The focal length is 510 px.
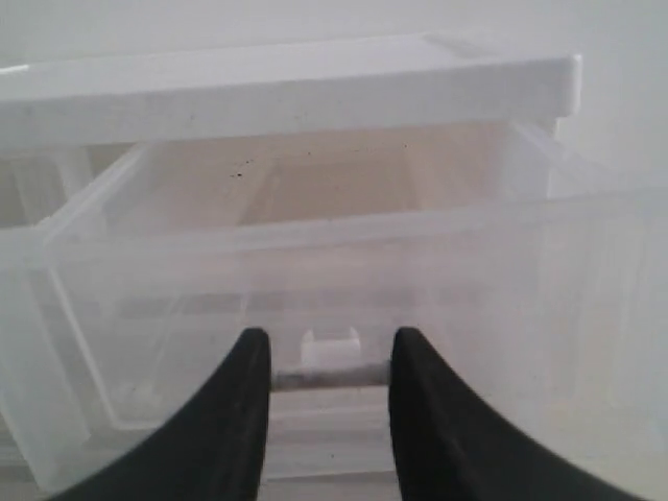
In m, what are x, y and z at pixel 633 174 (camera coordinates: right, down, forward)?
(0.240, -0.043, 0.414)

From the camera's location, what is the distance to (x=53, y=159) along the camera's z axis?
0.185 metres

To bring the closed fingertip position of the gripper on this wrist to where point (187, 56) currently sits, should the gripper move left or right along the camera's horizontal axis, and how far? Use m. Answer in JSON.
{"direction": "left", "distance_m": 0.100}

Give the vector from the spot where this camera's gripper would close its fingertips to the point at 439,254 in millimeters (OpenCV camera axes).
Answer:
(46, -21, 97)

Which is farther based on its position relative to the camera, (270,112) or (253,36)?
(253,36)

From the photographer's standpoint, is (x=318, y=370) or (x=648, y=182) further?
(x=648, y=182)

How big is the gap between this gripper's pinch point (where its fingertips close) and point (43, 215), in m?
0.138

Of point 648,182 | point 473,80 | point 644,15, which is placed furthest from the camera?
point 648,182

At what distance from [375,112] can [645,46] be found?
1.038 ft

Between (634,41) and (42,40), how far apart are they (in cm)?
45.1

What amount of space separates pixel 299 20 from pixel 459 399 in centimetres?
36.2

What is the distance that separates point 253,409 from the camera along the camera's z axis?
0.084 m

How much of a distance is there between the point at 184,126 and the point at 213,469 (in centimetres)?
12.9

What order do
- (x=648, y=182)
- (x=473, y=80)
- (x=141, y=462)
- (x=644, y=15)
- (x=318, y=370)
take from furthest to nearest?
1. (x=648, y=182)
2. (x=644, y=15)
3. (x=473, y=80)
4. (x=318, y=370)
5. (x=141, y=462)

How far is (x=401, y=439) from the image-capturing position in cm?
7.3

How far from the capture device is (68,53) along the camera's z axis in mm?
416

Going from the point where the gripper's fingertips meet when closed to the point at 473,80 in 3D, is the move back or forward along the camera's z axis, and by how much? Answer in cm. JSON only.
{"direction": "forward", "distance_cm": 4.0}

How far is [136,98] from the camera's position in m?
0.168

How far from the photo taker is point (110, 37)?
40.7cm

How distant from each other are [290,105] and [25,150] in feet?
0.313

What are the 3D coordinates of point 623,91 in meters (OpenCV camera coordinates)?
(0.219, -0.103, 0.391)

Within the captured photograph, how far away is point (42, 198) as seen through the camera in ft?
0.636

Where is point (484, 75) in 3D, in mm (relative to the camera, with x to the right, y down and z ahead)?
(47, -47, 160)

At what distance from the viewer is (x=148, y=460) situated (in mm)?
66

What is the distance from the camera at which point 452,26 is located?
1.247ft

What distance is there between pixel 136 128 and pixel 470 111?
110 millimetres
